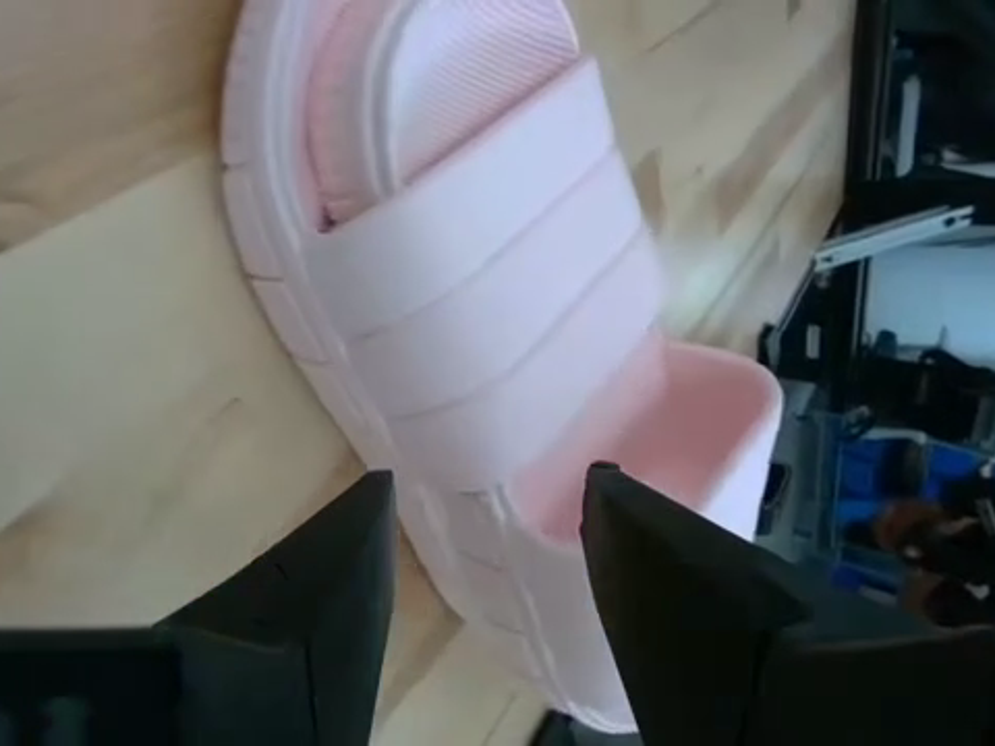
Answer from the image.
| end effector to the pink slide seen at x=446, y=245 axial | 2 inches |
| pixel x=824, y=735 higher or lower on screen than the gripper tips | lower |
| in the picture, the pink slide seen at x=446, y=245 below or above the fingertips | above |
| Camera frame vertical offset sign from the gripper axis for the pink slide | up |
